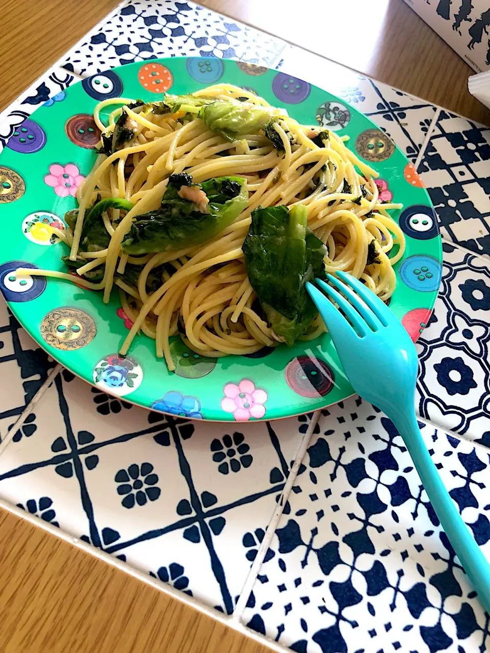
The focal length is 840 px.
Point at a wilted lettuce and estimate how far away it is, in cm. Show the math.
Pixel: (284, 268)
Opposite edges: (277, 206), (291, 343)
Size in pixels = sqrt((291 - 277)**2 + (343 - 206)**2) = 138 px
True size ~ 6.0 cm
Depth = focal length * true size / size in pixels = 840 * 6.0 / 138 = 36.5 cm
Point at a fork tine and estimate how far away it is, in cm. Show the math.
Pixel: (331, 316)
Opposite edges: (306, 281), (349, 340)
Size in pixels = sqrt((349 - 306)**2 + (340 - 281)**2) = 73 px
True size ~ 3.0 cm
Depth = focal length * true size / size in pixels = 840 * 3.0 / 73 = 34.5 cm
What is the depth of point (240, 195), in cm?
37.2
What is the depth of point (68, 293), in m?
0.364
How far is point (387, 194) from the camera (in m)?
0.421
